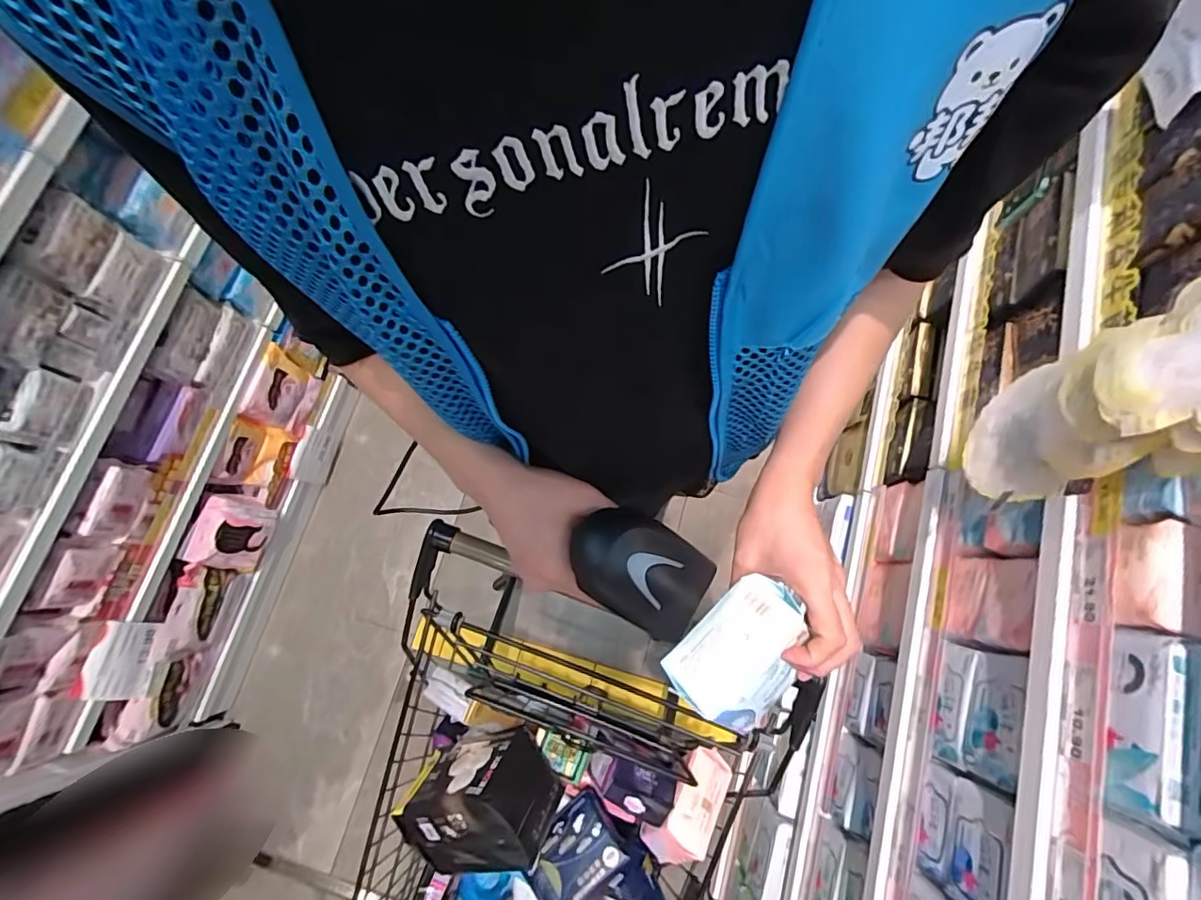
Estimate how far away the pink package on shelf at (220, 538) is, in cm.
133.7
